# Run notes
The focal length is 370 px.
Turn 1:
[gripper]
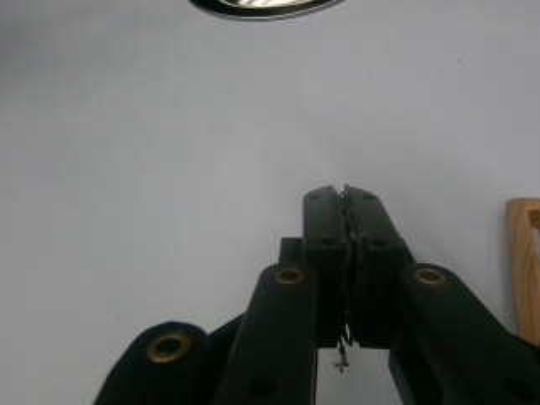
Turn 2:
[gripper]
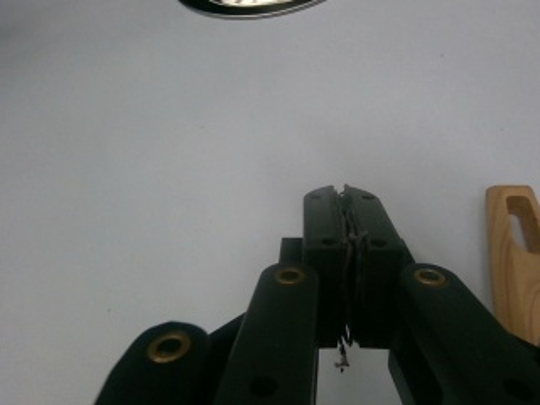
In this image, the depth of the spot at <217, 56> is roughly 0.213 m.
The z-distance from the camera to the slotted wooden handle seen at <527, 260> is 0.108 m.
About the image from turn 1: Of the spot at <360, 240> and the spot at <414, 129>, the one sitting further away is the spot at <414, 129>.
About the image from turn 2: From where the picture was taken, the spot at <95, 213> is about 0.173 m away.
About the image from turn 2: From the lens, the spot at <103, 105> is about 0.211 m away.
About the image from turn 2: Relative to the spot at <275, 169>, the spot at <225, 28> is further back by 0.062 m.
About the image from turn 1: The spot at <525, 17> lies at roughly 0.178 m from the camera.
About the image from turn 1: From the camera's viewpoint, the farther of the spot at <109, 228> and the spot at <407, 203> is the spot at <109, 228>.
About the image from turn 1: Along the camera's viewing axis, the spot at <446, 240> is 0.131 m out.
